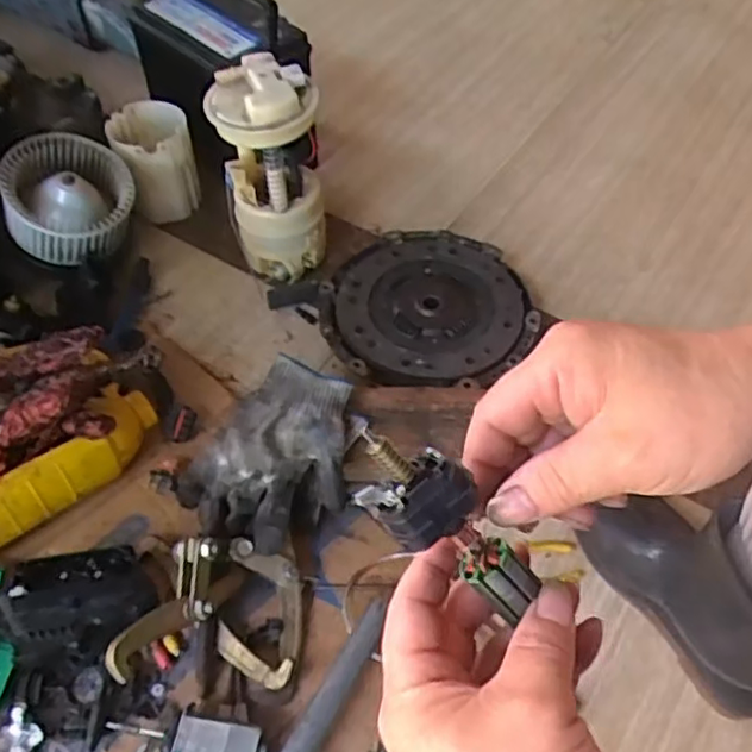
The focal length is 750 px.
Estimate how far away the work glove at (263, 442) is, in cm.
72.7
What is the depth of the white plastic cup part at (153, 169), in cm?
100.1
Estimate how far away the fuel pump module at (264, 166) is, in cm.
89.3
